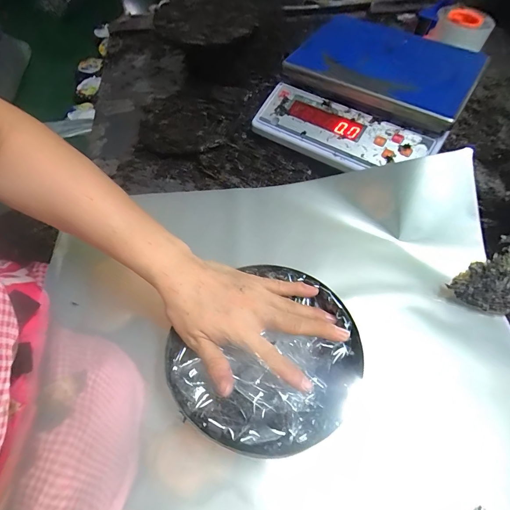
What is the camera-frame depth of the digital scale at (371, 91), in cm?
53.1
